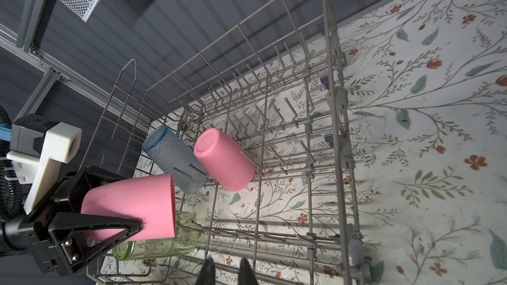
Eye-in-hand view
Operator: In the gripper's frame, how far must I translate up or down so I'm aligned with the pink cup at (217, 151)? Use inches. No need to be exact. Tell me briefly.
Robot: You'd move 2 inches down.
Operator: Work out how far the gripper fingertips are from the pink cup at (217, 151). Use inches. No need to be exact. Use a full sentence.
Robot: Distance from the claw tips to the pink cup at (217, 151) is estimated at 9 inches.
